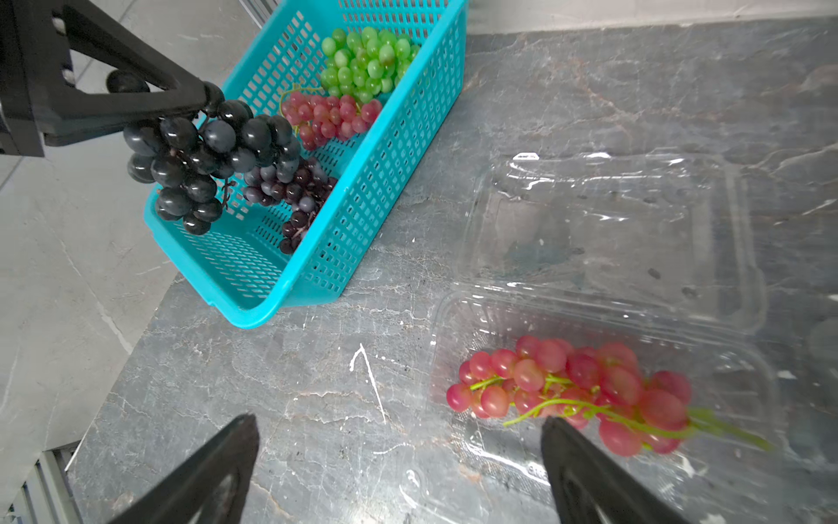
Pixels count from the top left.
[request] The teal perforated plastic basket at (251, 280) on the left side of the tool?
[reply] Yes
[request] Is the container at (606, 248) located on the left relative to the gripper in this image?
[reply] No
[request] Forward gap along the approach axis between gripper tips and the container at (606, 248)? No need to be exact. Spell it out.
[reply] Fifteen centimetres
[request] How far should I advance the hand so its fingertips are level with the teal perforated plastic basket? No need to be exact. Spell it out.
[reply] Eighteen centimetres
